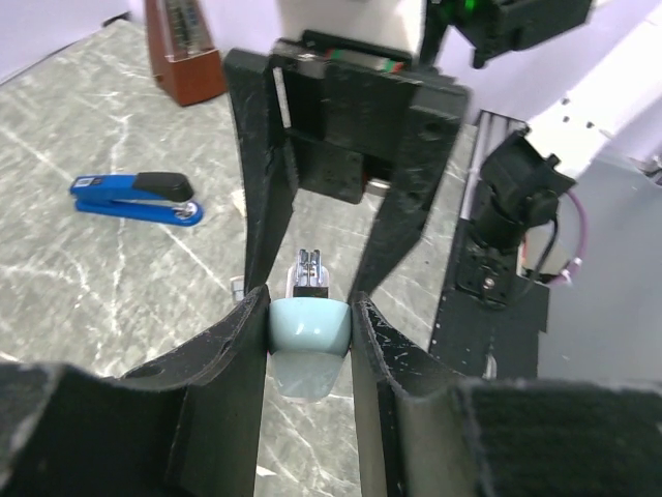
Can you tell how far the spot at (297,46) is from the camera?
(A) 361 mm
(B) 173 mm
(B) 173 mm
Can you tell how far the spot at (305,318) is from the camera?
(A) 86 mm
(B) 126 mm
(B) 126 mm
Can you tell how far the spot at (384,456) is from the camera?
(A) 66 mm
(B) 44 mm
(A) 66 mm
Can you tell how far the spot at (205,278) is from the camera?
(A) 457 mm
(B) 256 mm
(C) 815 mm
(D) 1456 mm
(A) 457 mm
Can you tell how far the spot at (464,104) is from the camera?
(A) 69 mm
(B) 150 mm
(B) 150 mm
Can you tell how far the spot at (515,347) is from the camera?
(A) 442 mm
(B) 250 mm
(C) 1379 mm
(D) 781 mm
(A) 442 mm
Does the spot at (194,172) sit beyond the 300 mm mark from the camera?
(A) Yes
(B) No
(A) Yes
